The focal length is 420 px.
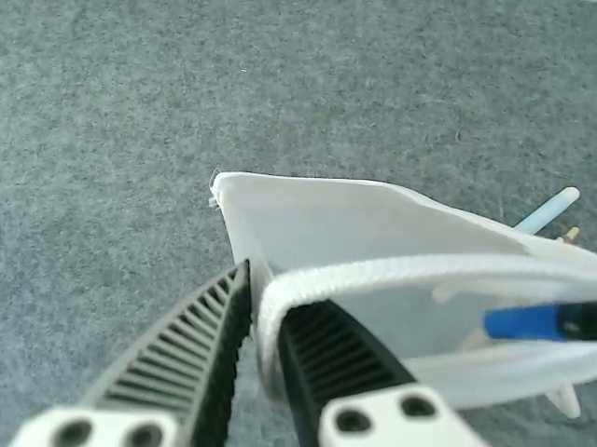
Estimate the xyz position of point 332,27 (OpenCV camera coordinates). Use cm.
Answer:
(2.9, -16.6, 35.1)

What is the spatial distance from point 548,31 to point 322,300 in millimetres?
364

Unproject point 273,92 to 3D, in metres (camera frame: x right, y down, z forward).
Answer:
(-0.019, -0.106, 0.330)

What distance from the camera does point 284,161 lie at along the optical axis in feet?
1.018

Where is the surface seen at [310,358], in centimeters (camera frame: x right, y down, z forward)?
(0.3, 2.8, 9.1)

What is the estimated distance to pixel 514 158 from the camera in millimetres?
311

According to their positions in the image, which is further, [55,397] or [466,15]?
[466,15]

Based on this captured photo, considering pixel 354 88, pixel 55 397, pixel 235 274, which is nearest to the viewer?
pixel 235 274

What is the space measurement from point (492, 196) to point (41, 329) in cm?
31.7

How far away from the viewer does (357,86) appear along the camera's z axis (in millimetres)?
332

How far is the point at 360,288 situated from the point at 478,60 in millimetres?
306

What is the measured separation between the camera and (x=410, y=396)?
0.076 metres

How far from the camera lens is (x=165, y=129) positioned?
0.319 meters

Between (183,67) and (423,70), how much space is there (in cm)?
19.2

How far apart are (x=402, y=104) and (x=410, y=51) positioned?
0.051 m

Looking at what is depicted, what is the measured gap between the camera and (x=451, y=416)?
0.071 metres

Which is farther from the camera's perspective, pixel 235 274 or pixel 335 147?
pixel 335 147

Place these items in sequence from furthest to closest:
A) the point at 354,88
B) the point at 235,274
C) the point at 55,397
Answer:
the point at 354,88 → the point at 55,397 → the point at 235,274

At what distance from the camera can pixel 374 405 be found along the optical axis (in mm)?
73

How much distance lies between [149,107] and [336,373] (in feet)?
0.971

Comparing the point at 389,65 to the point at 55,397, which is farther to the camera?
the point at 389,65

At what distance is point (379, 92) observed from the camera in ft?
1.084

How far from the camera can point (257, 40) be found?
347 mm
